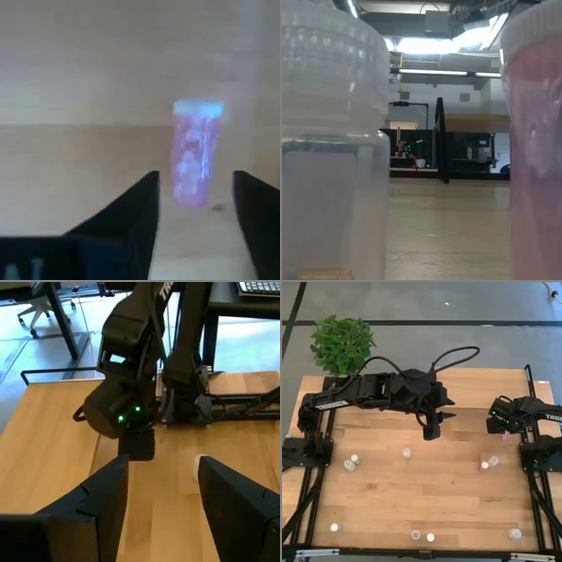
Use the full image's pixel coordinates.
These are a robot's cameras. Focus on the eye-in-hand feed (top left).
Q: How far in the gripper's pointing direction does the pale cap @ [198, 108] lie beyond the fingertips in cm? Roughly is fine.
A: 5cm
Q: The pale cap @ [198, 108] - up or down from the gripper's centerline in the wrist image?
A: up
